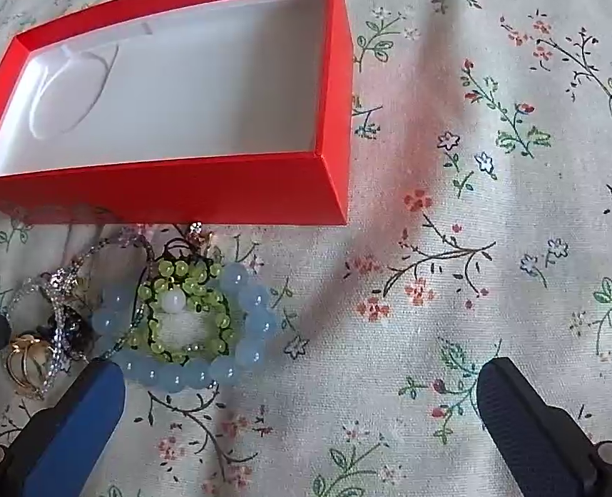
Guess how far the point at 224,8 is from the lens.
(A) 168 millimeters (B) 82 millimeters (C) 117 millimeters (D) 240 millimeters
A
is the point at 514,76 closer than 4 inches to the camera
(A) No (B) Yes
A
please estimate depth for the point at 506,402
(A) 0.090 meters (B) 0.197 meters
A
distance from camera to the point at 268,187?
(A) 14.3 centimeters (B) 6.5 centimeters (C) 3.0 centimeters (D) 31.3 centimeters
A
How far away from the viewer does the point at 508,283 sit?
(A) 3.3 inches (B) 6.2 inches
B
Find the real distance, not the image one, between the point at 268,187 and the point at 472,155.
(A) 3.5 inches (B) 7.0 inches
A
